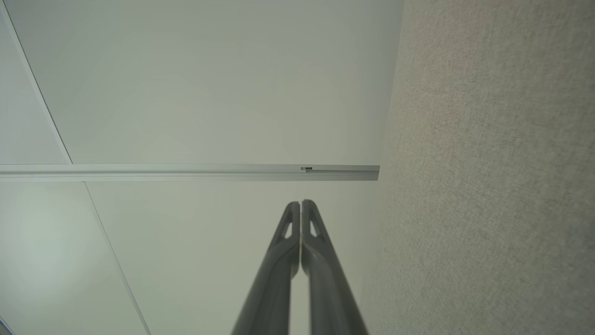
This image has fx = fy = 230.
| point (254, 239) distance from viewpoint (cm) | 86.0 |
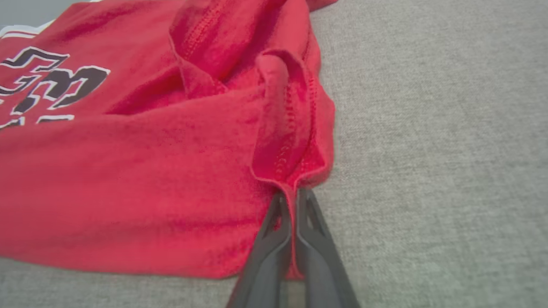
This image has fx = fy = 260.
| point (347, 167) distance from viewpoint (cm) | 10.7 |
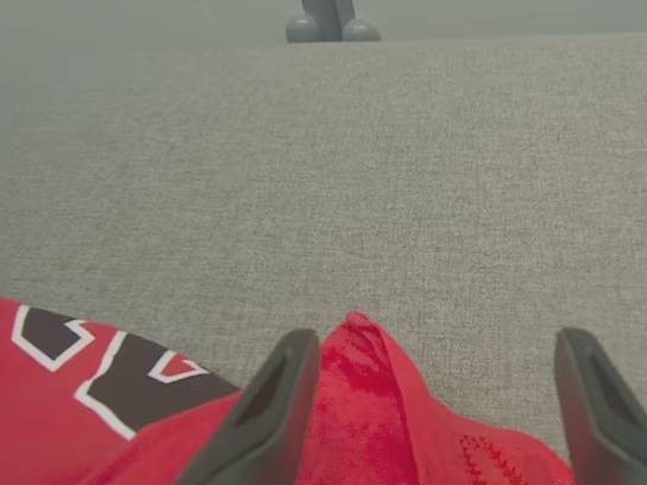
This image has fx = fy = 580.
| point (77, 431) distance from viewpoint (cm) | 14.2 |
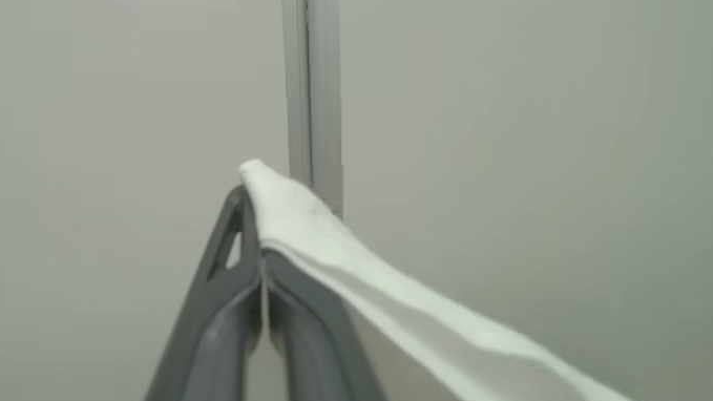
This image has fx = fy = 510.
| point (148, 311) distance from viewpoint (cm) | 63.0 |
